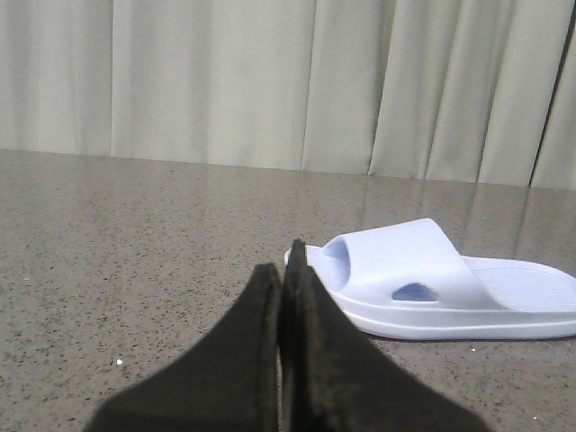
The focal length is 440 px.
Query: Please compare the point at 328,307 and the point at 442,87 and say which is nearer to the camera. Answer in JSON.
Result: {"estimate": "point at 328,307"}
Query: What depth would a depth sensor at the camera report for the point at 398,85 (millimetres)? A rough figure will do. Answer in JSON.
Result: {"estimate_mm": 716}
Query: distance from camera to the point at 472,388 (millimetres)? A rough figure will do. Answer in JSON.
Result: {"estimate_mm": 262}
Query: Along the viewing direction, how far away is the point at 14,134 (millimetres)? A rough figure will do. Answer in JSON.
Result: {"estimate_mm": 707}
